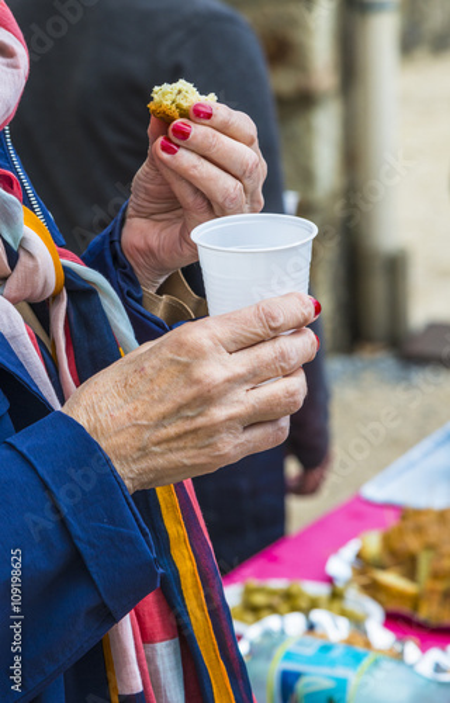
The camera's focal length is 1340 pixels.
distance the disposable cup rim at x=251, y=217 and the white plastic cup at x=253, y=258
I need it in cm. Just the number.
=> 7.1
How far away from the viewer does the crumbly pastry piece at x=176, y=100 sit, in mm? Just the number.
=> 778
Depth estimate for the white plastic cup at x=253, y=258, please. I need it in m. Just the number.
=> 0.728
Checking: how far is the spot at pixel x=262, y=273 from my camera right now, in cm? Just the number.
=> 74.1
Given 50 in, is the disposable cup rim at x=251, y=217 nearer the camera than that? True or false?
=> true
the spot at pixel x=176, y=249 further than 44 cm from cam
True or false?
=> true
